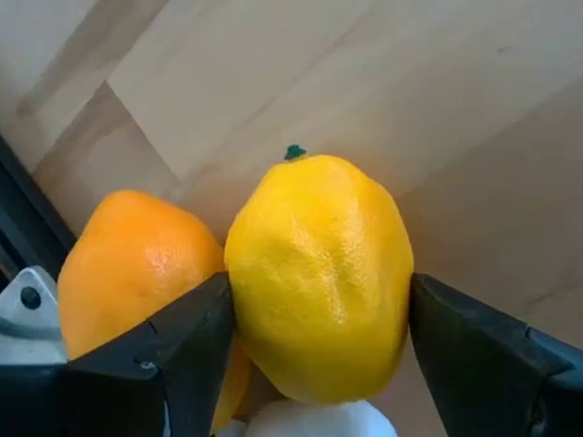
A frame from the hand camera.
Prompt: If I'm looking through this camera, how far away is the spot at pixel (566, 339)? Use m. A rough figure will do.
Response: ~0.12 metres

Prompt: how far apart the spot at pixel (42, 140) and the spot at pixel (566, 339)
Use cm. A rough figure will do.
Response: ~20 centimetres

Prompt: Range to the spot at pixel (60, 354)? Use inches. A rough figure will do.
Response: ~6 inches

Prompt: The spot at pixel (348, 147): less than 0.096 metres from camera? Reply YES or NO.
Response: NO

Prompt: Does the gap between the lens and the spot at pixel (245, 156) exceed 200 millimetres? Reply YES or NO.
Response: NO

